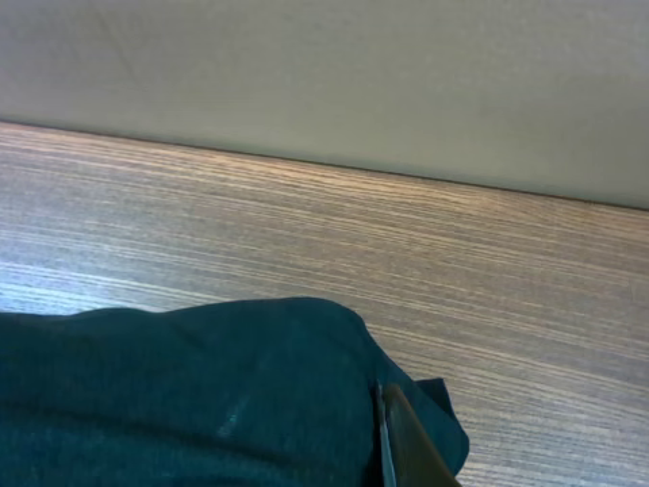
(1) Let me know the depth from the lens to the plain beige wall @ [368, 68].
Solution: 0.211m
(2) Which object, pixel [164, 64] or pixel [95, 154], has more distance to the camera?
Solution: Pixel [95, 154]
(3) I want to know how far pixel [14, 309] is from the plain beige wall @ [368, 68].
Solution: 0.234m
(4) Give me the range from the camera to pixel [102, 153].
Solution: 0.304m
